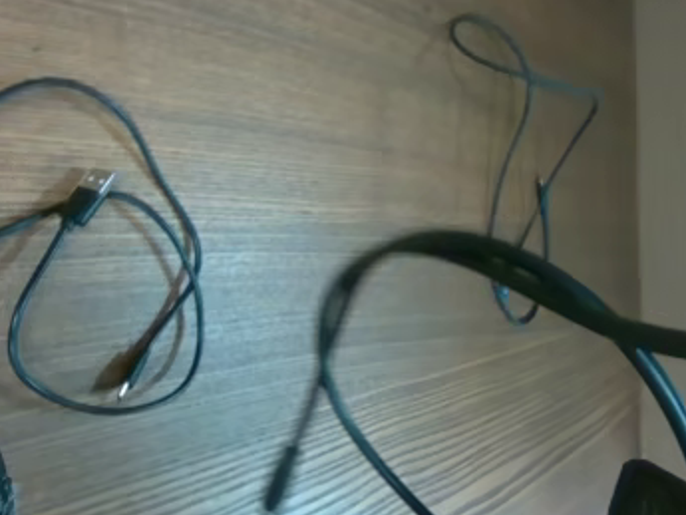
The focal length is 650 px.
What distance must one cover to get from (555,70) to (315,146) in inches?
15.51

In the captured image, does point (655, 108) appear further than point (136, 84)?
Yes

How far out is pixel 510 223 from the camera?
0.609 m

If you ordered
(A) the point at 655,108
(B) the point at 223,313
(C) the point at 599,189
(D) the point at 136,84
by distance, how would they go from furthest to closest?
(A) the point at 655,108 > (C) the point at 599,189 > (B) the point at 223,313 > (D) the point at 136,84

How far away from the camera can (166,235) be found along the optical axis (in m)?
0.326

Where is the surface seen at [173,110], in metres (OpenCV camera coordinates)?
(-0.087, -0.076, 0.329)

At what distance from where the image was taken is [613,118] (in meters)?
0.823

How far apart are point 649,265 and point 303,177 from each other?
66.4 cm

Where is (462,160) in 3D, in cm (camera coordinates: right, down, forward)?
(9.9, -8.2, 54.4)

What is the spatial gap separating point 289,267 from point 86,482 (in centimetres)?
16.3

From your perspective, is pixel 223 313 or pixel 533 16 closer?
pixel 223 313

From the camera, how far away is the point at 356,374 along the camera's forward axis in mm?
440

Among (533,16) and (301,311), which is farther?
(533,16)

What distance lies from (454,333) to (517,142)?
0.208 metres

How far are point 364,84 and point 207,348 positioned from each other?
0.709 ft

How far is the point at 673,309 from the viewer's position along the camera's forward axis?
2.870 ft

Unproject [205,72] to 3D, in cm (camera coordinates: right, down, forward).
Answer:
(-7.4, -10.0, 34.5)

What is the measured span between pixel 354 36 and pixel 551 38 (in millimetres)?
332

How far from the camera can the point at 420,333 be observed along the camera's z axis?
1.630 feet

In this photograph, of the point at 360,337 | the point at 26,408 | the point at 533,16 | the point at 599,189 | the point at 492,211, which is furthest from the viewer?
the point at 599,189

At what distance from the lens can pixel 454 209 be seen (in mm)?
535

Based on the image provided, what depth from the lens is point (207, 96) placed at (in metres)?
0.346

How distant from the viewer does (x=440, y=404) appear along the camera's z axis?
51.8 cm
